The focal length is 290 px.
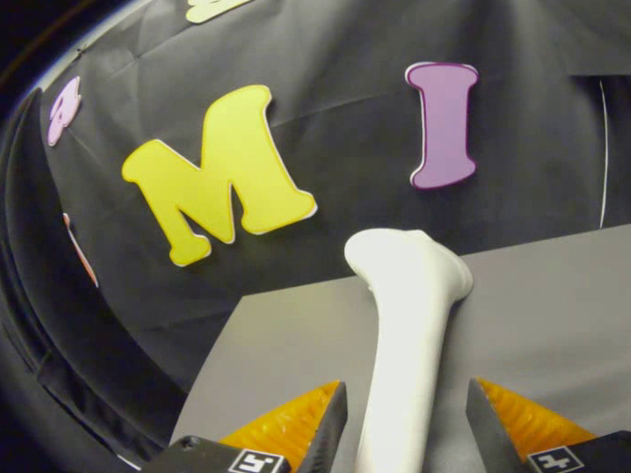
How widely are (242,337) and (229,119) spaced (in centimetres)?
41.5

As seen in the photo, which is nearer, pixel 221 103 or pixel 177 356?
pixel 221 103

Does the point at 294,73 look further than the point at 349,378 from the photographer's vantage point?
Yes

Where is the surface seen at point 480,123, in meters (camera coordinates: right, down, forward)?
(0.283, -0.257, 0.444)

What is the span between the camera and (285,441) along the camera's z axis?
0.275 feet

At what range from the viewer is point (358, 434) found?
0.14m

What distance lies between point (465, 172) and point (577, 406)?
1.661 ft

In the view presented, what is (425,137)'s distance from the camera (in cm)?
47.5

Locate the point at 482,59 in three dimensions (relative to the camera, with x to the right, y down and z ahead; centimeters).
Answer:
(26.0, -39.7, 38.0)

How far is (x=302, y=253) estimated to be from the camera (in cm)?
57.8

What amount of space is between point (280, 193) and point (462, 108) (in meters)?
0.38

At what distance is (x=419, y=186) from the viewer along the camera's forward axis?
517 mm

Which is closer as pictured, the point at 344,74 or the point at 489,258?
the point at 489,258

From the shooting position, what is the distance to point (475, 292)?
0.21 meters

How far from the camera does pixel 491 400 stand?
90 millimetres

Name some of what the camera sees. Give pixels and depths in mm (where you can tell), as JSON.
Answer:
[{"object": "black cloth wall", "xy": [528, 148], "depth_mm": 430}, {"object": "grey tabletop", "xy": [619, 330], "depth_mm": 105}, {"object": "thin white cord", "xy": [604, 157]}, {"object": "white garment steamer", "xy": [401, 366]}]

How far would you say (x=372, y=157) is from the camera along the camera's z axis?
501 mm

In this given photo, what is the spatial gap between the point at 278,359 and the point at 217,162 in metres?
0.42
